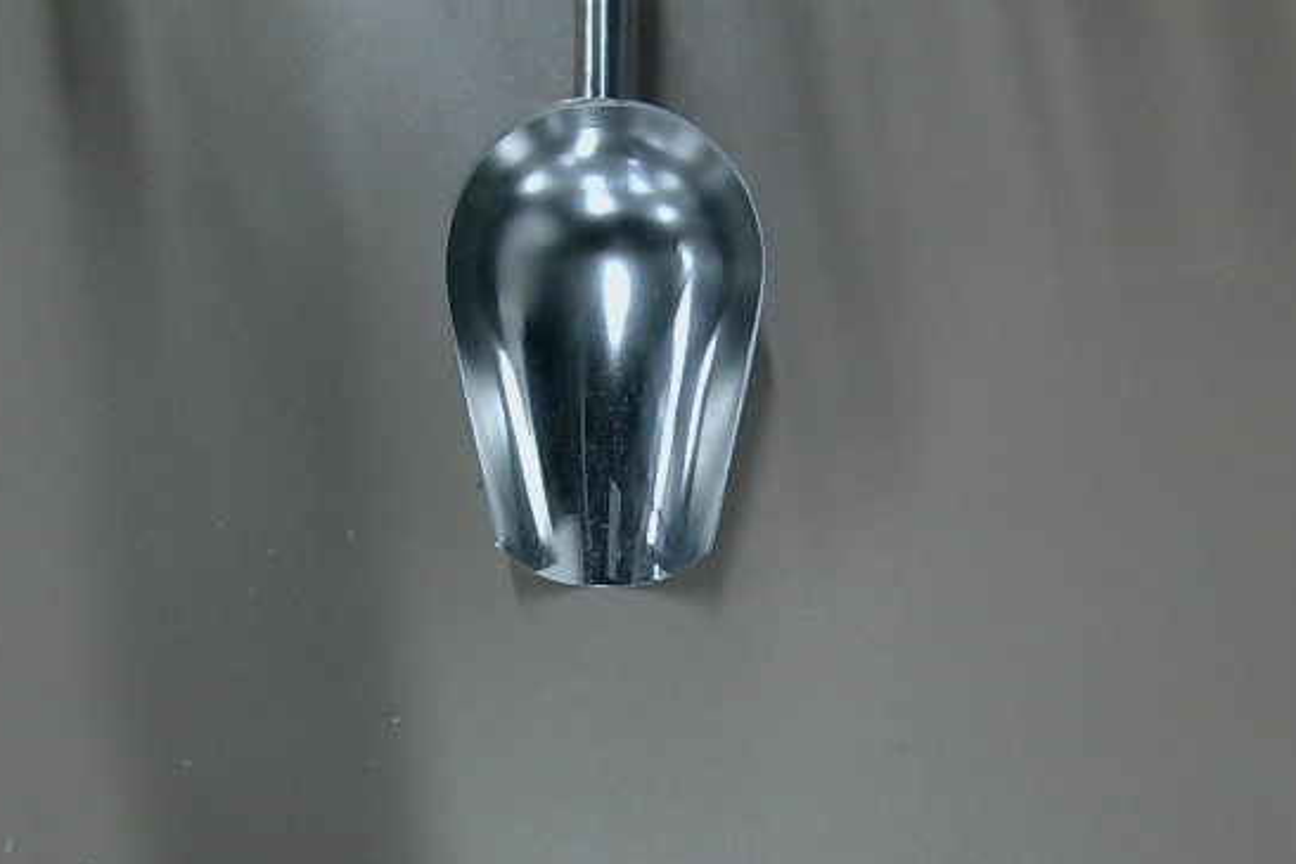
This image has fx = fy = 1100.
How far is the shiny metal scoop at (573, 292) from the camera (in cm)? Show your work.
True size ≈ 9.4 cm
Edge pixels: (448, 292), (761, 292)
Apparent size = 761 − 448 = 313 px
Distance = focal length × true size ÷ apparent size = 1100 × 9.4 ÷ 313 = 33.0 cm
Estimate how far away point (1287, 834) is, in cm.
37.0
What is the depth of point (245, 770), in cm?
36.2
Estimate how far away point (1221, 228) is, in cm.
37.1
